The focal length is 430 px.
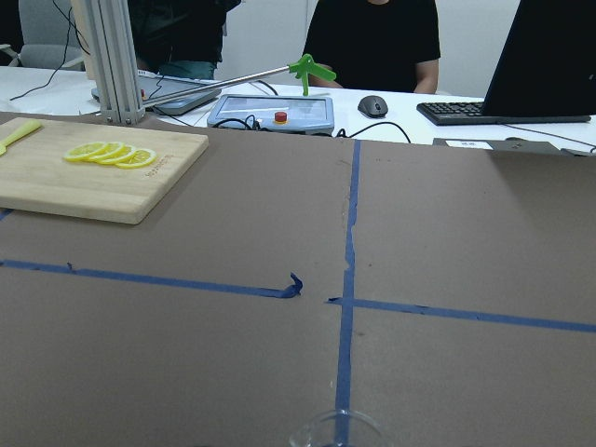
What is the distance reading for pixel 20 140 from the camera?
2.059 ft

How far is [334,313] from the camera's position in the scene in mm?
378

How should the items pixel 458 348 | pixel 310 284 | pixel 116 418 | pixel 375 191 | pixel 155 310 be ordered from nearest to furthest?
pixel 116 418, pixel 458 348, pixel 155 310, pixel 310 284, pixel 375 191

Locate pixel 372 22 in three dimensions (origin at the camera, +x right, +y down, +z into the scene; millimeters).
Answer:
(262, -716, 1546)

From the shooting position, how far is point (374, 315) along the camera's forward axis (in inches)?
14.85

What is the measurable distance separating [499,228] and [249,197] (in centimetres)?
30.3

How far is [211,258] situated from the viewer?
43.7 cm

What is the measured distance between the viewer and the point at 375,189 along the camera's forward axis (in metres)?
0.577

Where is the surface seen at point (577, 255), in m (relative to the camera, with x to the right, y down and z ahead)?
(0.301, 0.036, 0.464)

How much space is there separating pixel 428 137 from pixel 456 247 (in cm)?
62.6

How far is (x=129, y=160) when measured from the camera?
0.575 metres

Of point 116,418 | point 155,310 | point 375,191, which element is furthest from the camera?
point 375,191

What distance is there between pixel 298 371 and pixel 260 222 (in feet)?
0.692

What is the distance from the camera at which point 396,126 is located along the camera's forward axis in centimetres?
108.7

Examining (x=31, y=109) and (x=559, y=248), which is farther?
(x=31, y=109)

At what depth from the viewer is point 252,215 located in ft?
1.675

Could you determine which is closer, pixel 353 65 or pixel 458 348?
pixel 458 348

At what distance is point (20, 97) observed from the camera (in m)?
1.191

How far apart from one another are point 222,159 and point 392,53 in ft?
3.839

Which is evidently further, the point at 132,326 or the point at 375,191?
the point at 375,191

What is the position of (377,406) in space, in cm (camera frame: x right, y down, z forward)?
(5.5, 12.9, 30.2)

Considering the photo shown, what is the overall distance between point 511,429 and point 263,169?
0.434 meters

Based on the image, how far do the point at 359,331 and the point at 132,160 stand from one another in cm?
38.8
